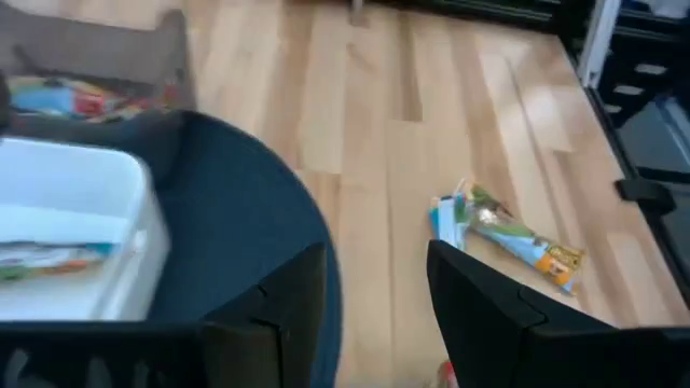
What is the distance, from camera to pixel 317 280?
3.41 inches

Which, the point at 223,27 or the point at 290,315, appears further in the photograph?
the point at 223,27

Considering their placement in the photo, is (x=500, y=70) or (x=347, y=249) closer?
(x=347, y=249)

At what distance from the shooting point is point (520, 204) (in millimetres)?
344

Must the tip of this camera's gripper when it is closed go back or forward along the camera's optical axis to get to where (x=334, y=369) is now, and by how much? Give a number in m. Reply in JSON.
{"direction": "forward", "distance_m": 0.132}

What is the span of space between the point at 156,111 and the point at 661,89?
0.764m

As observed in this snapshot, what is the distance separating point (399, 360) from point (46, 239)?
269 mm

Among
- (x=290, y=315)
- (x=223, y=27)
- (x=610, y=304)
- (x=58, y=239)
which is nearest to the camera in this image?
(x=290, y=315)

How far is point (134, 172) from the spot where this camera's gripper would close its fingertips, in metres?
0.176

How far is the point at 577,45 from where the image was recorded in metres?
0.505

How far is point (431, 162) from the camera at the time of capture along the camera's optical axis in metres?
0.353

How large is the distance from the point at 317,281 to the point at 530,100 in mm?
438

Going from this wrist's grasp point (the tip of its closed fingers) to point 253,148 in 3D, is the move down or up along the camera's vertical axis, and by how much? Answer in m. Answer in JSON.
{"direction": "up", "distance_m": 0.065}

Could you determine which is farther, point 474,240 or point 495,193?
point 495,193

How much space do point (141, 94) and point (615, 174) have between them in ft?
1.620

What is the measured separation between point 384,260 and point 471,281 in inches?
8.52

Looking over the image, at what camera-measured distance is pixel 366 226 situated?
0.996 ft

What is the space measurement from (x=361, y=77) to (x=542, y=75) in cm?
25.1

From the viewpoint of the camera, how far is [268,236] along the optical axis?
0.283m

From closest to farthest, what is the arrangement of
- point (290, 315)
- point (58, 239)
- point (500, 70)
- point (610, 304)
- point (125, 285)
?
point (290, 315), point (125, 285), point (58, 239), point (610, 304), point (500, 70)

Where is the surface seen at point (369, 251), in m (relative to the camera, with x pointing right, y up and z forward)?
(0.018, -0.045, 0.292)

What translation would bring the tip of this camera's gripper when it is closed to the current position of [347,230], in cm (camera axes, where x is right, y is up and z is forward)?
(-1.0, -0.9, 19.0)

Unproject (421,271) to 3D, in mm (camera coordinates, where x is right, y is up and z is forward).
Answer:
(61, -61, 291)

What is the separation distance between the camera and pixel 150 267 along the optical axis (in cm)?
23.4

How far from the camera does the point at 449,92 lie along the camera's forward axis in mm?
413

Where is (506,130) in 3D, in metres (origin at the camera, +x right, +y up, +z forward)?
(0.180, 0.076, 0.395)

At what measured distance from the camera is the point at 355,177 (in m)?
0.329
